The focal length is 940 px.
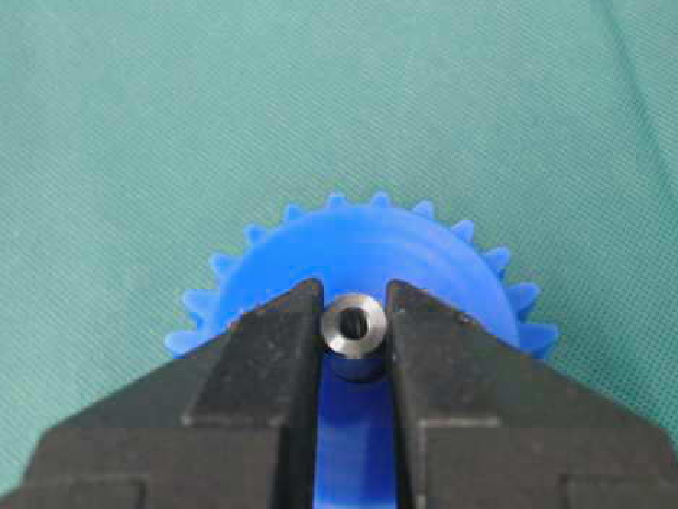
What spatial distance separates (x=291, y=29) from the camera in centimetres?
25.5

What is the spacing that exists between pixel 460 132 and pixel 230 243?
65 mm

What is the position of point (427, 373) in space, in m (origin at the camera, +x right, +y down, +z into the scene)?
(0.010, 0.014, 0.111)

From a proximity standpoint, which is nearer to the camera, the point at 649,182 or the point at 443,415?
the point at 443,415

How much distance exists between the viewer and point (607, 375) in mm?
212

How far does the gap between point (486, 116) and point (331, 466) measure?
115mm

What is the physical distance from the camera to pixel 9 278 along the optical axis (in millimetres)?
226

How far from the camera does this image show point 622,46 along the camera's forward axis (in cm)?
25.0

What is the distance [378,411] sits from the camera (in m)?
0.162

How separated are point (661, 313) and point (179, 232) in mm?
116

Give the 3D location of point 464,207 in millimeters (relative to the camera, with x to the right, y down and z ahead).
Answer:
(31, -12, 231)

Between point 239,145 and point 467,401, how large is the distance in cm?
15.0

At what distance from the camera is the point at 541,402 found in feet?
0.331

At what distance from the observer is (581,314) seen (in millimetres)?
218

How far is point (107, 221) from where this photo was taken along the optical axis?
23.2 cm

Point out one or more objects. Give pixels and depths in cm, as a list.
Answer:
- small silvery-grey metal shaft (354, 328): 14.9 cm

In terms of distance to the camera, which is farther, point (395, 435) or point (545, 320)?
point (545, 320)

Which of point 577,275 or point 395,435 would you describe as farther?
point 577,275
